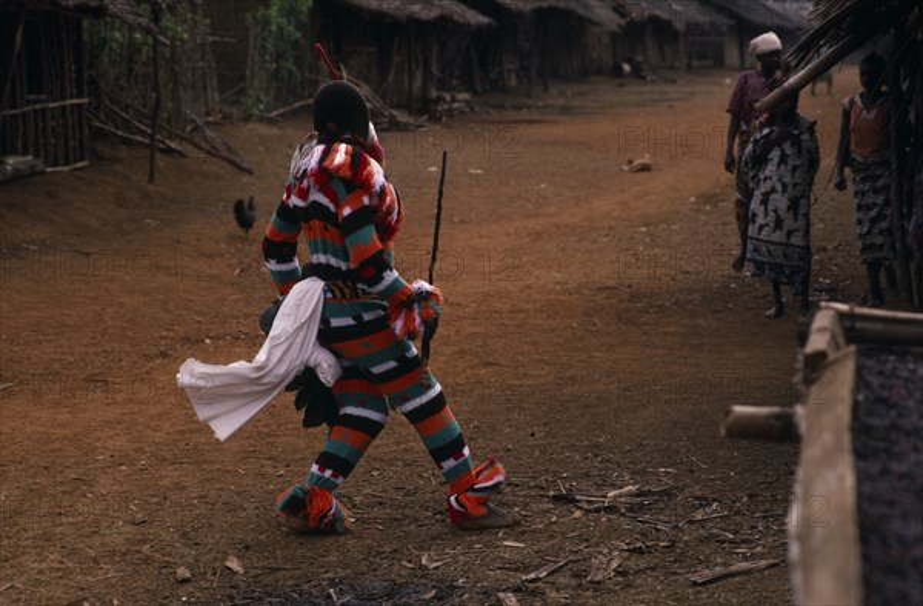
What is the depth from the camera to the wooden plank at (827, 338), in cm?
253.1
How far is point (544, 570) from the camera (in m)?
4.615
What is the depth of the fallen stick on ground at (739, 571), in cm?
447.7
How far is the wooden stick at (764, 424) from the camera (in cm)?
246.1
